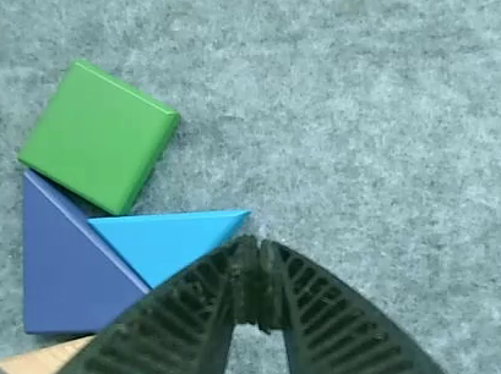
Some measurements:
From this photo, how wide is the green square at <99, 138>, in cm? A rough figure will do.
4 centimeters.

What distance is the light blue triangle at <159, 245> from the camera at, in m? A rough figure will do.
0.16 meters.

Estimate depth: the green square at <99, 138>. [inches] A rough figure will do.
6 inches.

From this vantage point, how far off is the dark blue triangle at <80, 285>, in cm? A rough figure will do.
16 centimeters.

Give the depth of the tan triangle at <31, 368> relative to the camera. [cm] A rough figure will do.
15 centimeters.

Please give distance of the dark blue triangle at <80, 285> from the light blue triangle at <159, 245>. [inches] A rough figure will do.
1 inch.

